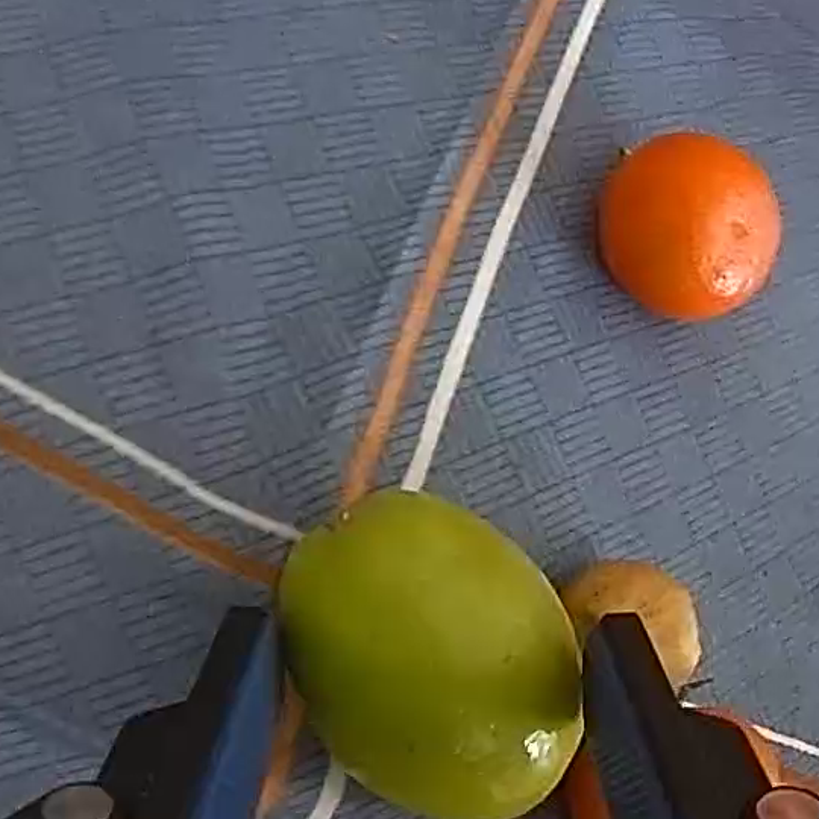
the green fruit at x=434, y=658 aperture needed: 3.7 cm.
